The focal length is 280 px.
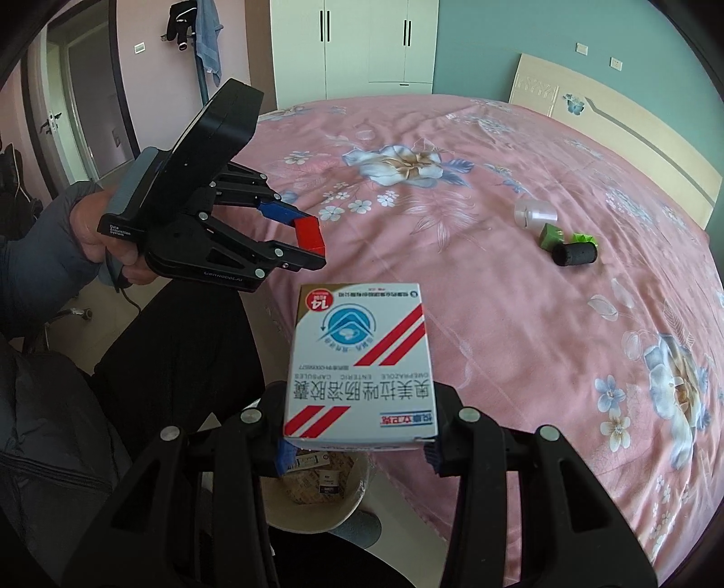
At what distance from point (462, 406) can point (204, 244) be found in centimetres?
16.6

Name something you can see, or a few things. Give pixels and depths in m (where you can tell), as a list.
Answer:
- white wardrobe (357, 45)
- red block (310, 233): 0.231 m
- white medicine box (359, 357): 0.082 m
- white waste basket (312, 511): 0.418 m

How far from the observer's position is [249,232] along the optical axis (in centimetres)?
38.4

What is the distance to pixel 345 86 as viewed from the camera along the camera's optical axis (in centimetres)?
171.4

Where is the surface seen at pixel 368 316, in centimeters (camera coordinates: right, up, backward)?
(0.3, -0.7, -9.0)

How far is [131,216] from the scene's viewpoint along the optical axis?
119 mm

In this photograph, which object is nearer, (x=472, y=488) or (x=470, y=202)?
(x=472, y=488)

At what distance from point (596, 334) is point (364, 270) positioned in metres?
0.277

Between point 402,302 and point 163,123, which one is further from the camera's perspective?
point 163,123

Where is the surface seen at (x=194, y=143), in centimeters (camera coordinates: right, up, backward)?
(-7.9, 7.3, -10.1)

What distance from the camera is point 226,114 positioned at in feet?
0.338

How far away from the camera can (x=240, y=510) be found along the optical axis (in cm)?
4.1

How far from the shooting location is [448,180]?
1.383 ft

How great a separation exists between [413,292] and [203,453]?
0.086 meters

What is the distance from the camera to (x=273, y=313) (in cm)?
39.8

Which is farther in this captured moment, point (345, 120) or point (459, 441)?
point (345, 120)

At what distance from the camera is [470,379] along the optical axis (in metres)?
0.208
